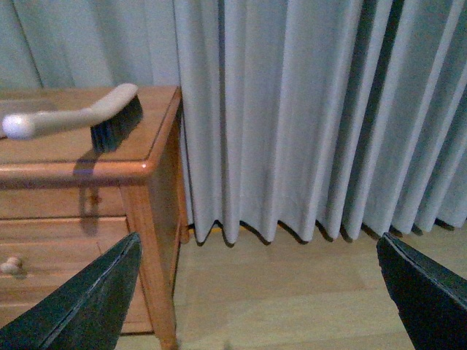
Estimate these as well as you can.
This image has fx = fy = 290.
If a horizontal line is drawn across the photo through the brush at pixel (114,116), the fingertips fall below it.
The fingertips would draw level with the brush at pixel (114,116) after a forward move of 34.6 cm.
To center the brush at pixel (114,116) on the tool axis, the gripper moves 18.8 cm to the left and 6.7 cm down.
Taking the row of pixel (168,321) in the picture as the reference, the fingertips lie above it.
